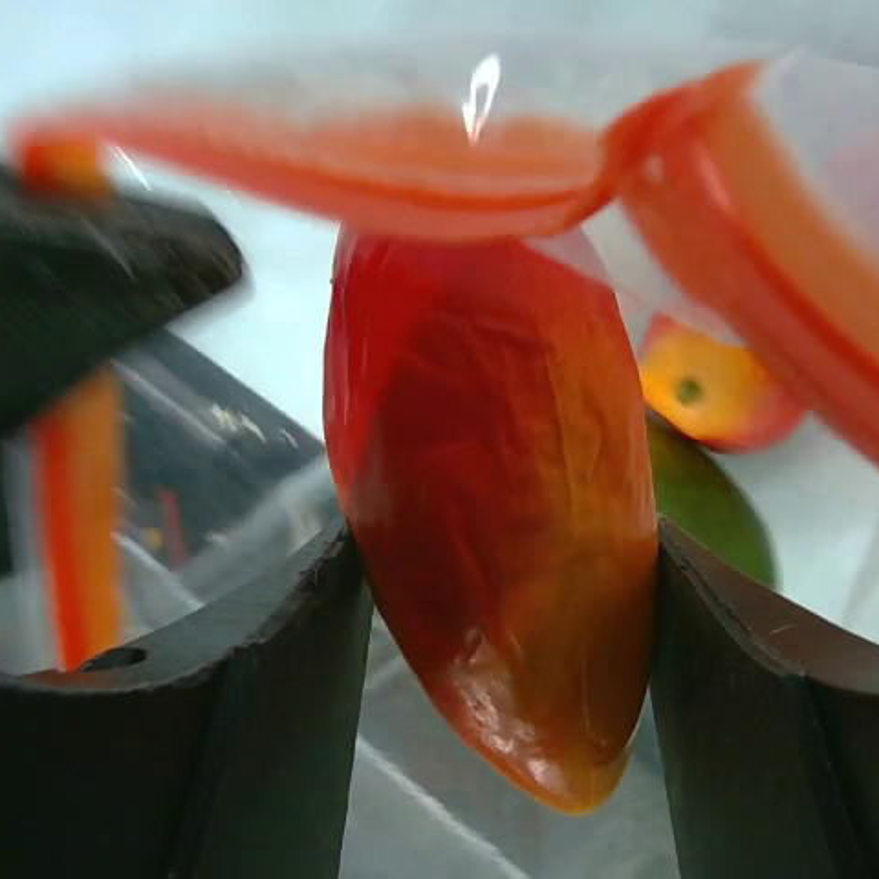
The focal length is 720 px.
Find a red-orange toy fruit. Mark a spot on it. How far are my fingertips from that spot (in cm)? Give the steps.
Where the fingertips would meet: pixel (501, 515), depth: about 14.9 cm
Red-orange toy fruit: pixel (488, 434), depth: about 10.8 cm
Ahead = object depth - fingertip depth = 10.8 - 14.9 = -4.1 cm
Right of the fingertips: about -0.2 cm
Down from the fingertips: about -1.7 cm
Total distance = sqrt(ahead^2 + right^2 + down^2) = sqrt((-4.1)^2 + (-0.2)^2 + (-1.7)^2) = 4.4 cm
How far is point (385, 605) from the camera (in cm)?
11.8
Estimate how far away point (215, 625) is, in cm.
8.6
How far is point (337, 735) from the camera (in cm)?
11.0
